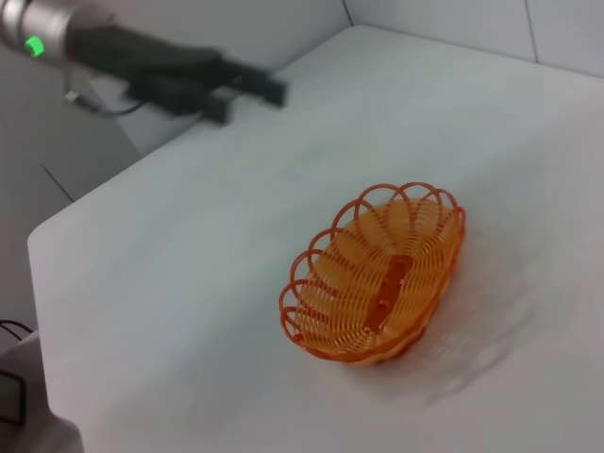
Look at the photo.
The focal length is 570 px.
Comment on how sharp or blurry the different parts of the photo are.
The middle of the photo is fairly clear, but the dark gripper at the upper left is blurry.

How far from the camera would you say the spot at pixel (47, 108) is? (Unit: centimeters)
112.9 cm.

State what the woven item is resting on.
The woven basket is on a white tabletop.

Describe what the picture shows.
An empty orange woven basket with a looped rim sits on a white table, with a blurry dark gripper reaching in from the upper left.

